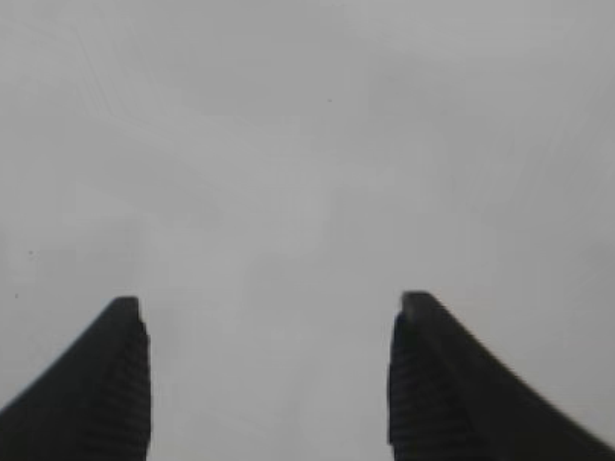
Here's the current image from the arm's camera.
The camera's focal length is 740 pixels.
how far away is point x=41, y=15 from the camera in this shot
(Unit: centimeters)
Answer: It's 23.9 centimeters away.
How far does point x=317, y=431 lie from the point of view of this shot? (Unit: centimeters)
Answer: It's roughly 30.8 centimeters from the lens.
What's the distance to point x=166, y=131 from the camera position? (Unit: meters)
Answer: Estimated at 0.259 meters.
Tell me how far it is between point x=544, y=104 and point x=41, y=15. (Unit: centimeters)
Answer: Roughly 18.3 centimeters.
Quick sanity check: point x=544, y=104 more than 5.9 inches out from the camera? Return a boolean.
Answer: true
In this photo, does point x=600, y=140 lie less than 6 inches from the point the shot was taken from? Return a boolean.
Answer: false
